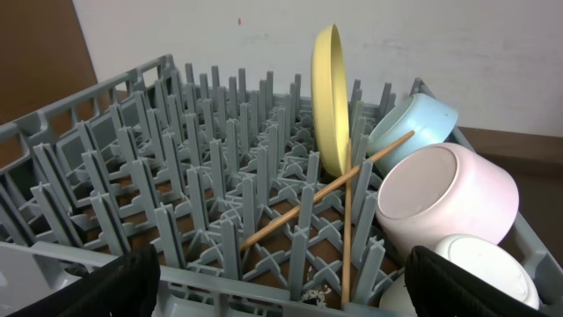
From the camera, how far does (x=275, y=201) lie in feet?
1.135

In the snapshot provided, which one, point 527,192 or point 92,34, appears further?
point 92,34

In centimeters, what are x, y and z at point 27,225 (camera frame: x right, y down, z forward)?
(-25.2, 6.6, 27.8)

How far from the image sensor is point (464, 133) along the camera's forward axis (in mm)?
553

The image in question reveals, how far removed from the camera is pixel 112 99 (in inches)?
17.04

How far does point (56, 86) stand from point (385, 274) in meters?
0.673

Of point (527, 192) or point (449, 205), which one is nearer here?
point (449, 205)

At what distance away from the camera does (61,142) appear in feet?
1.154

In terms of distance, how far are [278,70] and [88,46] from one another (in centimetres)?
42.2

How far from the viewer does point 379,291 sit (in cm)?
24.5

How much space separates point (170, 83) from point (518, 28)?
63.8 centimetres

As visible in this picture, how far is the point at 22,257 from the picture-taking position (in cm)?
17.5

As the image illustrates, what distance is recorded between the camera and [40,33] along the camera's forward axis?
521mm

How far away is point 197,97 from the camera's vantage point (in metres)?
0.585

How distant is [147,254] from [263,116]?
17.64 inches

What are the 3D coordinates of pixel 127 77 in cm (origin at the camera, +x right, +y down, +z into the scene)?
(-24.9, -13.0, 45.1)

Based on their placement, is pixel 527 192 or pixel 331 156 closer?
pixel 331 156

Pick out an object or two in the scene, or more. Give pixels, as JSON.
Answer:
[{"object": "plate", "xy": [333, 98]}]
